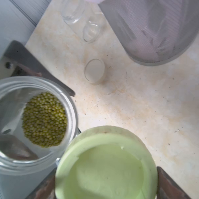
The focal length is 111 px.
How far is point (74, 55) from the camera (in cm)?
41.8
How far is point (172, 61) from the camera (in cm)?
27.7
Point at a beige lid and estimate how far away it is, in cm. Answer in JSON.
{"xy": [94, 71], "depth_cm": 35.0}
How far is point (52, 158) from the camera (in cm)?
12.8
